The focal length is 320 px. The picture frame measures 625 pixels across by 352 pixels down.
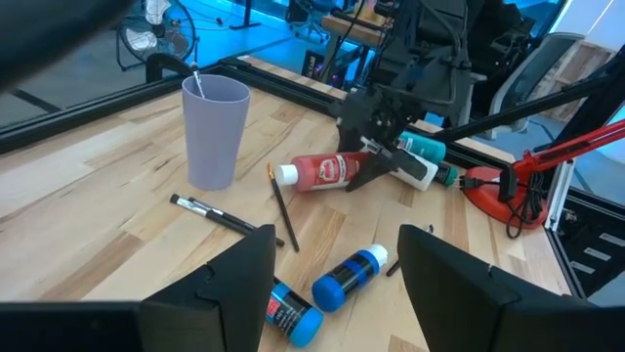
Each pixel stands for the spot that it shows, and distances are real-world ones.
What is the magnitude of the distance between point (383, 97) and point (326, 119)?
27.3 centimetres

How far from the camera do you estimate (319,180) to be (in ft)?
1.40

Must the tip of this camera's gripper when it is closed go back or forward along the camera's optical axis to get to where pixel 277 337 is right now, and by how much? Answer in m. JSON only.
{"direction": "forward", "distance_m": 0.171}

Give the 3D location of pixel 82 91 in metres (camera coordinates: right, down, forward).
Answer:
(-1.602, -0.605, 2.162)

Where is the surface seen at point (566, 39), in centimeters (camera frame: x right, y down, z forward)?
(138.3, -76.4, 171.5)

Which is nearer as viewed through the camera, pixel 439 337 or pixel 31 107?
pixel 439 337

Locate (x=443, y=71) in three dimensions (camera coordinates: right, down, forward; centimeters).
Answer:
(14.8, -12.3, 36.0)

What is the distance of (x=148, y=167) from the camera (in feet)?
1.38

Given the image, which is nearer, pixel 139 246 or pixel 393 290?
pixel 139 246

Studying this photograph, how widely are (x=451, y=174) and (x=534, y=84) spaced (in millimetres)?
1724

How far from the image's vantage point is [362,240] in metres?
0.41

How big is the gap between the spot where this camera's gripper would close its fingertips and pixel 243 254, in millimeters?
41

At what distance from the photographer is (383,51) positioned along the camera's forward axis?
2.044 feet

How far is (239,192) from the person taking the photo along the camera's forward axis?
0.43 m

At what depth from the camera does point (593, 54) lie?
12.496ft

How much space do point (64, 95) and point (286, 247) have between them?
2438 mm

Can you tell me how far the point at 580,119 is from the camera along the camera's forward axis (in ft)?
1.79

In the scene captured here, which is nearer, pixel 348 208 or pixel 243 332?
pixel 243 332

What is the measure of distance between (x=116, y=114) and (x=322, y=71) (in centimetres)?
175.4

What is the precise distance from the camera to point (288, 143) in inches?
22.18

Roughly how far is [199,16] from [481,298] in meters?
4.57

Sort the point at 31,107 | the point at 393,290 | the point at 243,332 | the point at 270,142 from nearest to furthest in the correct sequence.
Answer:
the point at 243,332, the point at 393,290, the point at 270,142, the point at 31,107

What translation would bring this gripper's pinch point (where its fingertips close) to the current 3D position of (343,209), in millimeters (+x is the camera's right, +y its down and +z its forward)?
(31, 24, 341)

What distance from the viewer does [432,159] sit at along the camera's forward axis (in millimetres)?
577

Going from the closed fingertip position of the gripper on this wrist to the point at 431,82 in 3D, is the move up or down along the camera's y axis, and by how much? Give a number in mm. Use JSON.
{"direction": "up", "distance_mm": 130}

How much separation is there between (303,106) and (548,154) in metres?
0.47

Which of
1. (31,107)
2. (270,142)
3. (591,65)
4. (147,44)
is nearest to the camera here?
(270,142)
